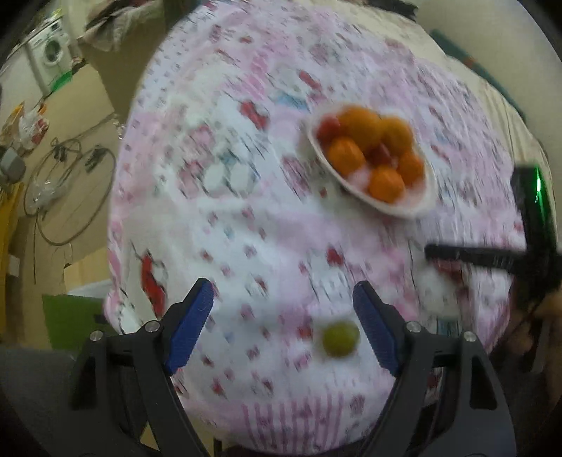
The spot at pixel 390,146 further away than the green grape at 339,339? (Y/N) Y
